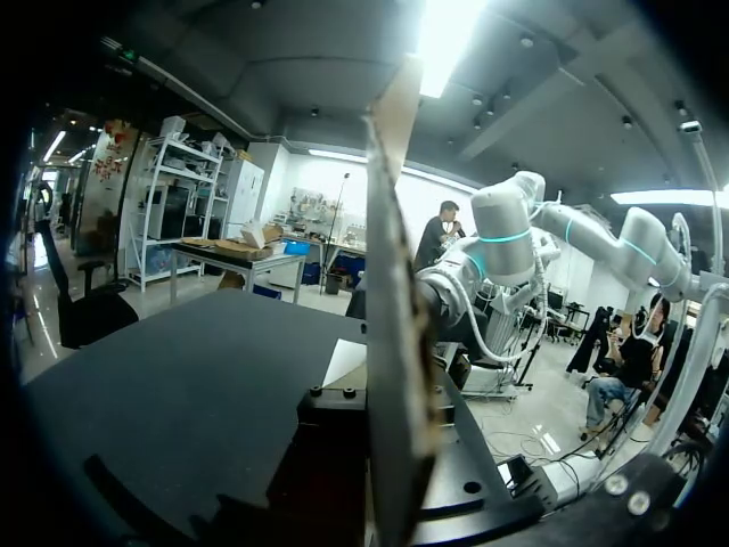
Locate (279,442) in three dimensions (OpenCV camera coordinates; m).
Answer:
(-0.116, 0.195, 0.227)

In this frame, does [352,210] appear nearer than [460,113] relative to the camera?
No

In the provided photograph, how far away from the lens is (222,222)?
117.25 inches

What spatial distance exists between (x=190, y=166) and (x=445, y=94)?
11.531 ft

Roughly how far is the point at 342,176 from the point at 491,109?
124.87 inches

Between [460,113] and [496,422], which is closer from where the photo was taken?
[496,422]

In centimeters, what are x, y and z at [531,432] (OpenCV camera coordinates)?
(112.1, 107.9, 119.0)

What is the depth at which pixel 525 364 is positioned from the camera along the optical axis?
2279mm

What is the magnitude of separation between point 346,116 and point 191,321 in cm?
457.6

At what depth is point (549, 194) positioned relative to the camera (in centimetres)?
437.5

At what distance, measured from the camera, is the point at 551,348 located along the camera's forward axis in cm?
324.0

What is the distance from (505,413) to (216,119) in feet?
17.415

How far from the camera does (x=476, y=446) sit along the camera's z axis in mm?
275

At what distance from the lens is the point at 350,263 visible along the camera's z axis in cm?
412.5

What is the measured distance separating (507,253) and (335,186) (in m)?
4.730

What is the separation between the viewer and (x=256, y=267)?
127.4 cm

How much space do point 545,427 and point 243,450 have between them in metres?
2.012

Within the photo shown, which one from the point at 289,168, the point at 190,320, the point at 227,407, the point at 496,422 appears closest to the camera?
the point at 227,407

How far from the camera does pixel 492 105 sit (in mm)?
2237

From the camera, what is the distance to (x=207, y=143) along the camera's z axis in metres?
2.113

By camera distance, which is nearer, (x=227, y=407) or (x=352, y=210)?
(x=227, y=407)

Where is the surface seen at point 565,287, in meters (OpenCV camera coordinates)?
(4.104, 0.121, 3.969)

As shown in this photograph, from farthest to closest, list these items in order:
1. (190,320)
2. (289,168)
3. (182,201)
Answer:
(289,168), (182,201), (190,320)
